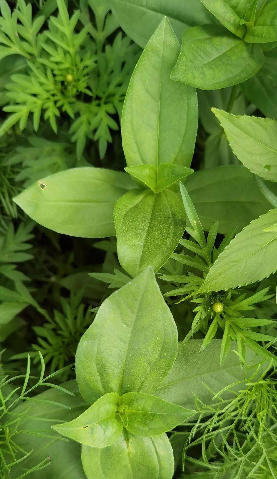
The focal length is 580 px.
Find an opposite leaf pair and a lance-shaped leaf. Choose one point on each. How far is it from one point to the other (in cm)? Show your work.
Opposite leaf pair: at (122, 417), depth ≈ 29.2 cm
Lance-shaped leaf: at (158, 107), depth ≈ 31.3 cm
Difference in the image plane ≈ 16.3 cm
Depth difference = 31.3 - 29.2 = 2.1 cm
Distance = sqrt(difference in the image plane^2 + depth difference^2) = sqrt(16.3^2 + 2.1^2) = 16.4 cm
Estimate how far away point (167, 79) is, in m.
0.31
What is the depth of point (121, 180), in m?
0.33
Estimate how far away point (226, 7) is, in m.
0.30
